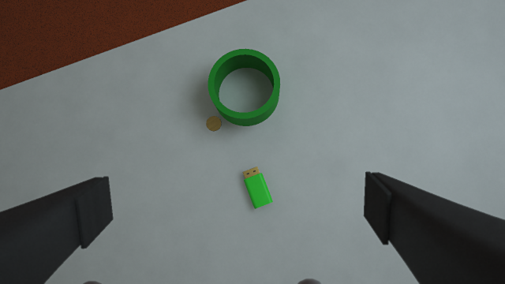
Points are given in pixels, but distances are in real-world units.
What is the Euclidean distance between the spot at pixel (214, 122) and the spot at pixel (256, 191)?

Approximately 110 mm

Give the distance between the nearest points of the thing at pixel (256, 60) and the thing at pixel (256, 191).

Approximately 57 mm

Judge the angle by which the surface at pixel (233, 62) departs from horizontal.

Approximately 90°

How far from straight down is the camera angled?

Approximately 9°

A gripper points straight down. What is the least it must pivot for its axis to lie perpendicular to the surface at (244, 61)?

Approximately 90°

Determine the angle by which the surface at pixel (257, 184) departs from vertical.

Approximately 90°

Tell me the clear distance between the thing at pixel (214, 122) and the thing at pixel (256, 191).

Approximately 68 mm

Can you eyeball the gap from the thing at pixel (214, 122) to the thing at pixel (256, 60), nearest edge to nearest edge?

Approximately 5 mm

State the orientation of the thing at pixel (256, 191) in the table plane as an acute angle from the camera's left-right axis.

Approximately 69°

